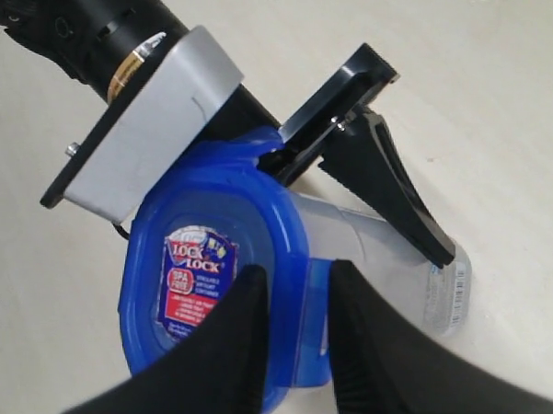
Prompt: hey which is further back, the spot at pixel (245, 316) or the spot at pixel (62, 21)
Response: That's the spot at pixel (62, 21).

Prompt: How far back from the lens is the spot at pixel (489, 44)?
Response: Estimated at 27.8 cm.

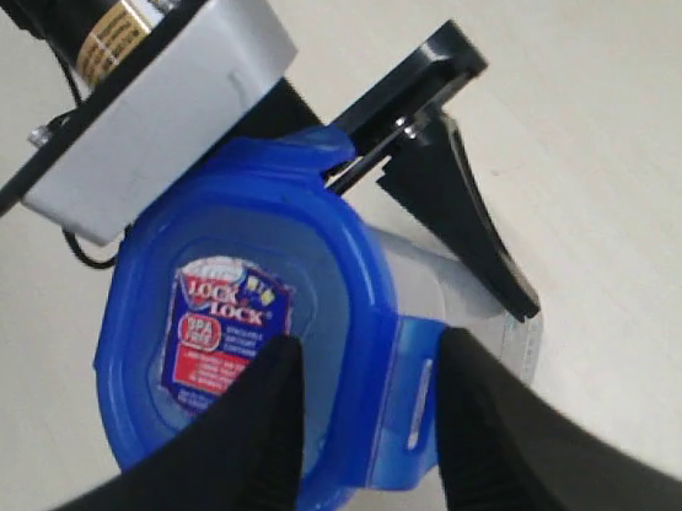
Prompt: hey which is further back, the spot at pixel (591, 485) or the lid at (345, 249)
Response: That's the lid at (345, 249).

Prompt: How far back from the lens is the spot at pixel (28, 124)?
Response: Estimated at 37.5 cm.

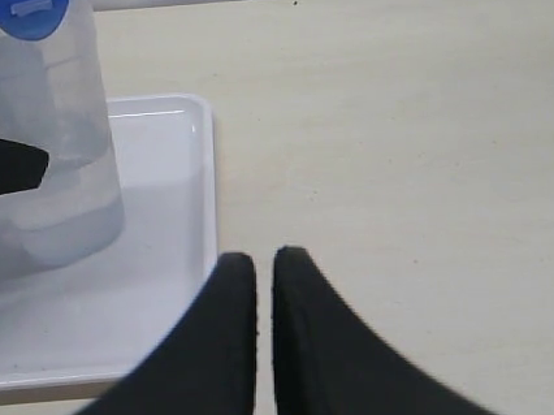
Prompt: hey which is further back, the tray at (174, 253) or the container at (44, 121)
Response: That's the tray.

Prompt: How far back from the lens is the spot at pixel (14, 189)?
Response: Estimated at 30.5 cm.

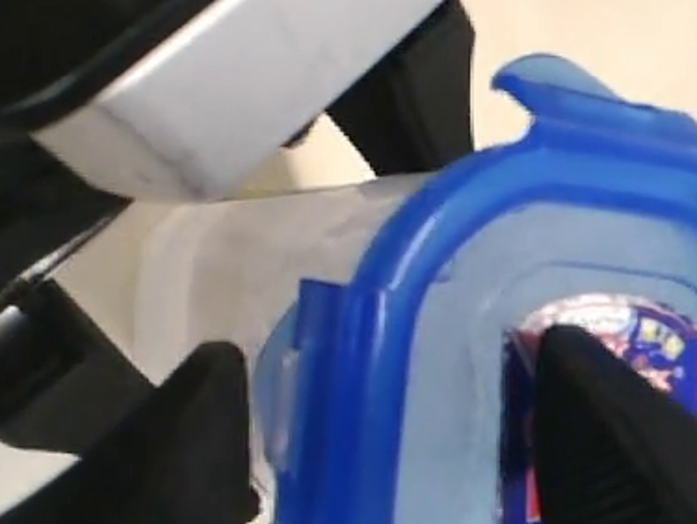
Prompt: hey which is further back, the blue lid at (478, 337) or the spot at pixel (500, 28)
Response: That's the spot at pixel (500, 28).

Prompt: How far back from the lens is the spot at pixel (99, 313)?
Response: Estimated at 26.7 cm.

